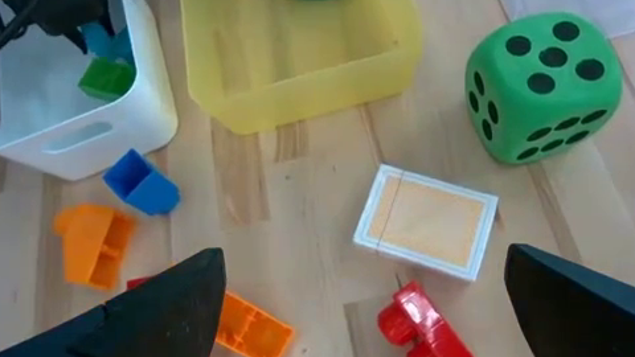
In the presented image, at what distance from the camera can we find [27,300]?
366 mm

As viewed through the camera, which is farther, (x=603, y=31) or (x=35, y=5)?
(x=603, y=31)

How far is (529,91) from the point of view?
269mm

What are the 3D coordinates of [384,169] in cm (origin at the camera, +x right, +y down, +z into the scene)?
(5.2, -0.6, 33.2)

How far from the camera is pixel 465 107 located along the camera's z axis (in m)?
0.36

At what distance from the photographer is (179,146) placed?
400 millimetres

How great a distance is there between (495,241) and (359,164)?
0.401ft

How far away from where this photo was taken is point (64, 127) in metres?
0.32

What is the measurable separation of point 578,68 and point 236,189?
0.882ft

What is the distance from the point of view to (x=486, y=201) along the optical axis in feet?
1.01

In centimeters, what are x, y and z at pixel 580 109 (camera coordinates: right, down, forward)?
(16.6, -4.4, 26.7)

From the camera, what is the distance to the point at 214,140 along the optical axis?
1.296 feet

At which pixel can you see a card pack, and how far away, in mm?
[425, 221], 310 mm

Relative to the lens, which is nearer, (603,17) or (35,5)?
(35,5)

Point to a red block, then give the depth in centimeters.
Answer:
(423, 335), 26.9 centimeters

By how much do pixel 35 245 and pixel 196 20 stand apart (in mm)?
246

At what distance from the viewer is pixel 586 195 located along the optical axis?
31.4 cm

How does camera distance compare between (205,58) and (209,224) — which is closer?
(209,224)

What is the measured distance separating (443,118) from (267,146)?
15.3cm
